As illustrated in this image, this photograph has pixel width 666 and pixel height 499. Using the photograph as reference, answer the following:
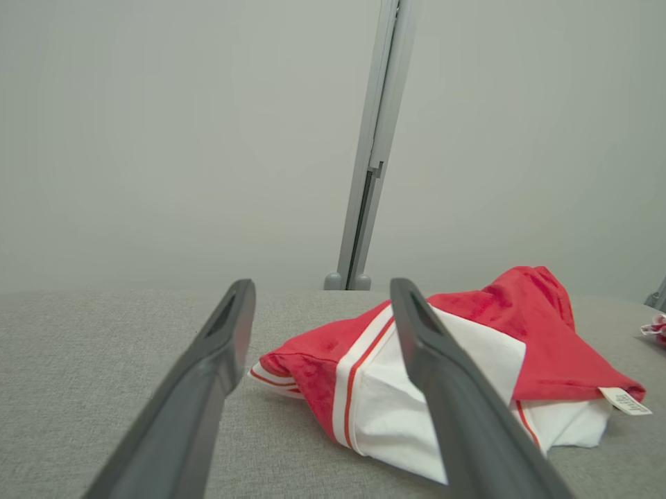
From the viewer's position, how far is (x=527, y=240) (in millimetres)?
863

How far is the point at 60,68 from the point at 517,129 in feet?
2.865

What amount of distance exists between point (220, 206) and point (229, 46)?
0.284 m

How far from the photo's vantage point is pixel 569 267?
3.033 ft

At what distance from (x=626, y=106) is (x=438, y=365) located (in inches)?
39.98

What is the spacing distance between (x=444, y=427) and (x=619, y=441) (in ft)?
1.009

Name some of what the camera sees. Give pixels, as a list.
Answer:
- red garment (510, 325)

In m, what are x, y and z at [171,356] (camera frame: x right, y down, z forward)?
(-0.141, 0.094, 0.290)

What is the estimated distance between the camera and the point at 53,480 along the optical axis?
0.593 ft

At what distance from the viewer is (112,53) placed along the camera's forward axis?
1.828 ft

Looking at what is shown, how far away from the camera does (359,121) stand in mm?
679

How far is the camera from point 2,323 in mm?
314

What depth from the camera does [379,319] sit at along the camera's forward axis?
0.259m

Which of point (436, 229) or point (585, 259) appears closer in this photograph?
point (436, 229)

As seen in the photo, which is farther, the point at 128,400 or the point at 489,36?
the point at 489,36

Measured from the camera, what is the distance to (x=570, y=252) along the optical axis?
35.62 inches

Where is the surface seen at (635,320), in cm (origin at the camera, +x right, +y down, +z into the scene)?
(46.2, 10.8, 50.1)

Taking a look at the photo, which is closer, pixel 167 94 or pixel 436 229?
pixel 167 94
